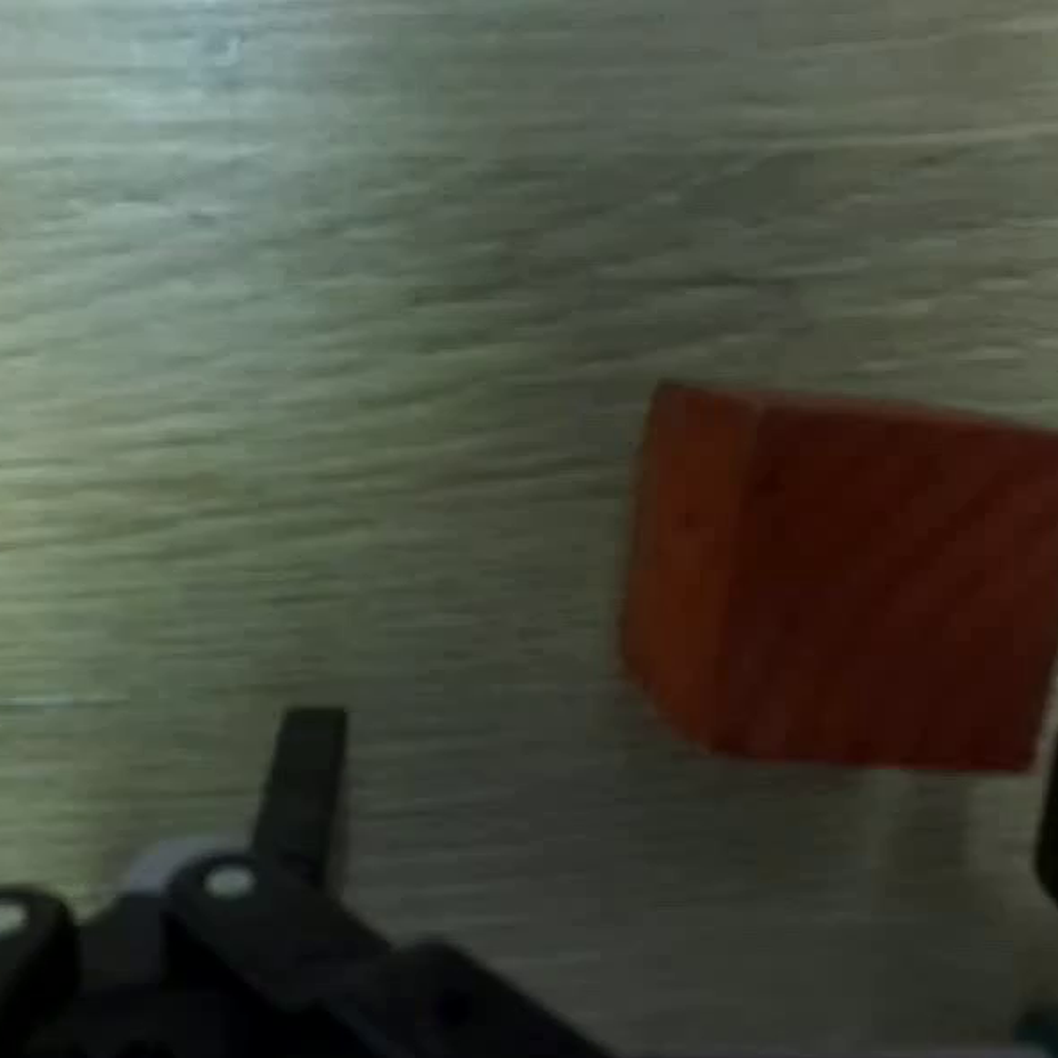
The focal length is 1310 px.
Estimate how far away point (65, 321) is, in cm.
16.5
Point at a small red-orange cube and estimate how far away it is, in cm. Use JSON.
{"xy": [854, 558], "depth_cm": 14.2}
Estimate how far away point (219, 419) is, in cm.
17.0
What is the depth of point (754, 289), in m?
0.172
